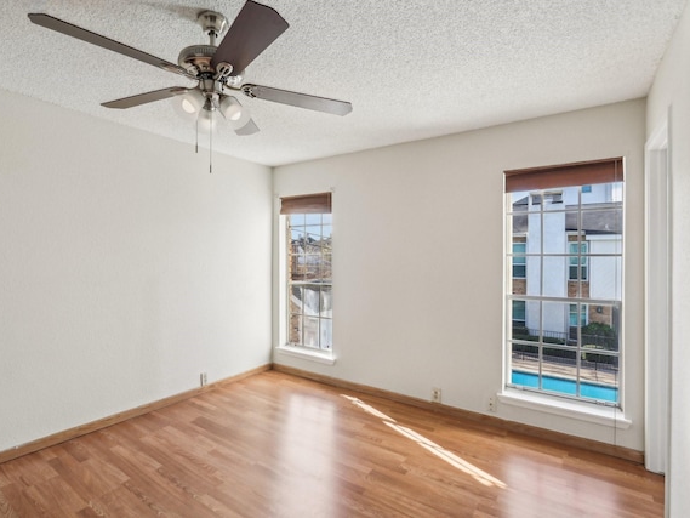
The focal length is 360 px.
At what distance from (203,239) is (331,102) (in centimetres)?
251

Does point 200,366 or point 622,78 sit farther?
point 200,366

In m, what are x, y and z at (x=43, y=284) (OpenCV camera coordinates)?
(-2.25, 0.19, 2.62)

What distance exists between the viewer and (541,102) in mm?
2664

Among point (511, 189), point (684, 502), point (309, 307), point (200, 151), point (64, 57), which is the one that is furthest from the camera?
point (309, 307)

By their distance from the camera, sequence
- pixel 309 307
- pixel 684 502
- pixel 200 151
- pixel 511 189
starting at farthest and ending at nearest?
pixel 309 307 → pixel 200 151 → pixel 511 189 → pixel 684 502

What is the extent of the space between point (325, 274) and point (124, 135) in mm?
2441

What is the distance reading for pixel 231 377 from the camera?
4.05 m

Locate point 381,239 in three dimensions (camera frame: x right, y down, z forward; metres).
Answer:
(0.37, -0.20, 3.74)

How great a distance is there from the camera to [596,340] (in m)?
2.86

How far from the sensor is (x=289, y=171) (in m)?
4.46

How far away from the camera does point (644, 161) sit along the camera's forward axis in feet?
8.37

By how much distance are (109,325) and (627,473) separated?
13.1ft

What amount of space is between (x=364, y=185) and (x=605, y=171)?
80.8 inches

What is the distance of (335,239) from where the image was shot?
13.4ft

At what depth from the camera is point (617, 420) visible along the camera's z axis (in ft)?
8.71

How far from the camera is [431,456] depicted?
262cm

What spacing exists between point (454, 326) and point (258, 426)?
75.3 inches

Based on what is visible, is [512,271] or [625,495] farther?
[512,271]

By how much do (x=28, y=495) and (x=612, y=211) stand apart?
433cm

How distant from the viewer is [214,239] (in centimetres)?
388

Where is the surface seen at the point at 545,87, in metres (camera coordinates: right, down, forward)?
(1.32, -1.13, 2.44)
